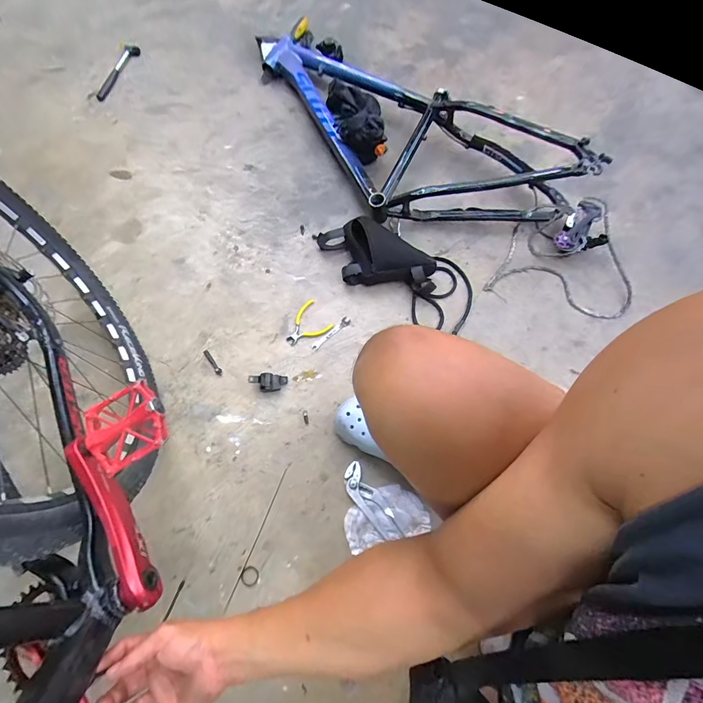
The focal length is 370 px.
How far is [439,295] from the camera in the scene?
2.972ft

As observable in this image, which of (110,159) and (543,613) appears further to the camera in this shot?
(110,159)

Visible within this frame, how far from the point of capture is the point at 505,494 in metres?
0.27

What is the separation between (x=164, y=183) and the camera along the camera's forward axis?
1086 mm

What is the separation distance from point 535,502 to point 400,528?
1.769 ft

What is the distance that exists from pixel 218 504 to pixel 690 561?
765 mm

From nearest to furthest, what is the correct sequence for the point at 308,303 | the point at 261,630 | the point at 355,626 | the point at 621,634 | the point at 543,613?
the point at 621,634
the point at 543,613
the point at 355,626
the point at 261,630
the point at 308,303

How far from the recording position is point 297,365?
2.808ft

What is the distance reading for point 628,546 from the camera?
0.20m

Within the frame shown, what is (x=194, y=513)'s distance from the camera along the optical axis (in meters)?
0.76

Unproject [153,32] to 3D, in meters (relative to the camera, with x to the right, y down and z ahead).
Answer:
(-0.716, -1.154, 1.326)

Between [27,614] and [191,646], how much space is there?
0.16 m

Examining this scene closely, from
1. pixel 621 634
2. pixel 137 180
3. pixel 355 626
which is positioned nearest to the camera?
pixel 621 634

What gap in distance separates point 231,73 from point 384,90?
0.54 meters

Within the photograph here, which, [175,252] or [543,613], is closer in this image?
[543,613]

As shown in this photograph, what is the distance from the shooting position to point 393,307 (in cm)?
90.5

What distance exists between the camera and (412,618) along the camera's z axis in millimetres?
332

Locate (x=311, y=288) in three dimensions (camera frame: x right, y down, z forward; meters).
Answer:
(-0.103, -0.159, 0.930)

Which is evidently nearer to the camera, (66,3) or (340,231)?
(340,231)

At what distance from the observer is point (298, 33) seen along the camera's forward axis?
1223 mm

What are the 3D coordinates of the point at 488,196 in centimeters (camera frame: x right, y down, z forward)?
(34.2, -38.6, 91.3)

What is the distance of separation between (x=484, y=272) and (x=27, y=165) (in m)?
1.40

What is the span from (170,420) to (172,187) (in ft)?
2.27
